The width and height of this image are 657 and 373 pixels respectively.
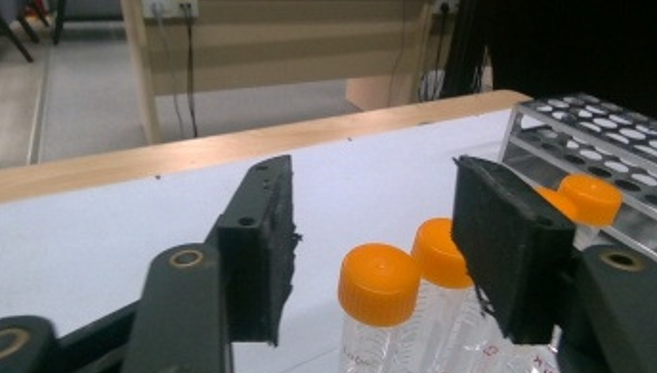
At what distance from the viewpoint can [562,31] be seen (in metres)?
1.231

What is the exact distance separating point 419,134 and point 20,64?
3.205m

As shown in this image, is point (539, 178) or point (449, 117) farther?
point (449, 117)

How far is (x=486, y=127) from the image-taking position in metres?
0.517

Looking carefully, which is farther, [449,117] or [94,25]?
[94,25]

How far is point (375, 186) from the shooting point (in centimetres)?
37.4

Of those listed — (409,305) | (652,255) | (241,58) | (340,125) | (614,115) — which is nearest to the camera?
(409,305)

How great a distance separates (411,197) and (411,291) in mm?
261

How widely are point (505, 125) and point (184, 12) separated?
1.195 m

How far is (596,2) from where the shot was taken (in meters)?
1.123

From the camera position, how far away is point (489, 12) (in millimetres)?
1428

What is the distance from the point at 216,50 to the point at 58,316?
1378 mm

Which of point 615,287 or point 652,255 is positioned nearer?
point 615,287

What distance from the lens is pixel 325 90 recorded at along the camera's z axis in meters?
2.652

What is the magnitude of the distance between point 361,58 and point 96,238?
1.568m

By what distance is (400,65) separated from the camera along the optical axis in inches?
71.33

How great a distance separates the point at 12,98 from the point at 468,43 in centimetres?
233.2

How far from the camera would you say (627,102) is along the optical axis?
1113 millimetres

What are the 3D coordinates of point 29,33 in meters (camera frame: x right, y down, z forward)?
(-2.370, -1.212, 3.267)

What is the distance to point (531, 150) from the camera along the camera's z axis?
1.213ft

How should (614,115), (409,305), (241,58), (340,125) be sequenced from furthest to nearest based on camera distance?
(241,58) → (340,125) → (614,115) → (409,305)

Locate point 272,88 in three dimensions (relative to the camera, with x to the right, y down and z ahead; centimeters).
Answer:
(-35.4, -61.3, 260.6)

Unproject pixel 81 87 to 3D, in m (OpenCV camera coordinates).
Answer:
(-1.468, -0.590, 2.451)
